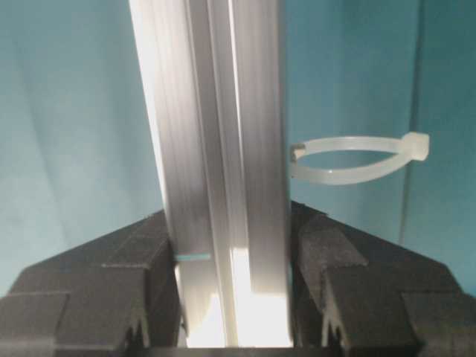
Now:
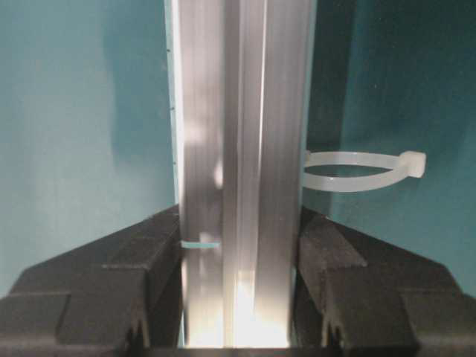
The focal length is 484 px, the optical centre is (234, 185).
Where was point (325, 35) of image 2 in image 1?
out of view
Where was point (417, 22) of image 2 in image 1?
out of view
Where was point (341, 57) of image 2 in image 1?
out of view
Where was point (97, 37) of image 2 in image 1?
out of view
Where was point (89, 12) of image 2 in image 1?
out of view
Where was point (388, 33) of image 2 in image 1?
out of view
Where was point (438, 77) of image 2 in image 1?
out of view
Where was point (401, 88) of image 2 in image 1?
out of view
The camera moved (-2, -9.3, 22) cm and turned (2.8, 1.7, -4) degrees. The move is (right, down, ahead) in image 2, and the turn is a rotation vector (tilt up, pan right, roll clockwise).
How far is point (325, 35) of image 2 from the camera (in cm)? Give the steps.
Same point in image 1: out of view, so can't triangulate
Depth ≈ 15.9 cm
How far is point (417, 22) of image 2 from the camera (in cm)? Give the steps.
Same point in image 1: out of view, so can't triangulate
Depth ≈ 15.7 cm
